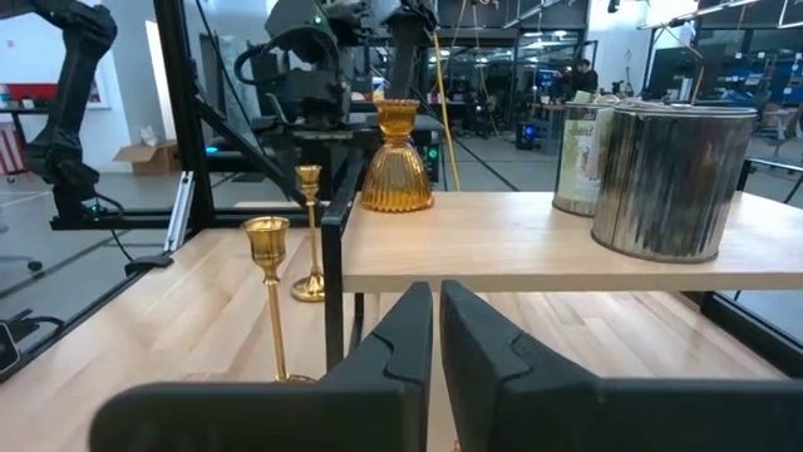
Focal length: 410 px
[request] Which side border of the image, left or right, has less space between it and the gold candlestick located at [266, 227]?
[reply] left
[request] Suppose the picture is rotated 360 degrees. Which side of the gripper would the gold candlestick then be on, left or right?
[reply] left
